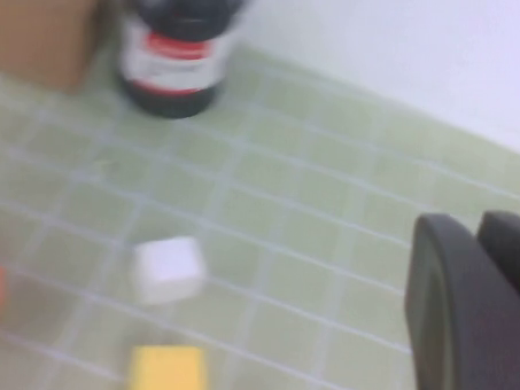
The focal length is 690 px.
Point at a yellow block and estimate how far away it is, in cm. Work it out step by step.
Pixel: (169, 373)
Edges: (131, 373), (204, 373)
Apparent size = 204 - 131 = 73 px
Actual size ≈ 3.9 cm
Distance from the camera = focal length × actual size / apparent size = 690 × 3.9 / 73 = 36.9 cm
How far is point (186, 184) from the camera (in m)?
0.504
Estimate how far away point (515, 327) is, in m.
0.079
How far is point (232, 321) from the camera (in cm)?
43.0
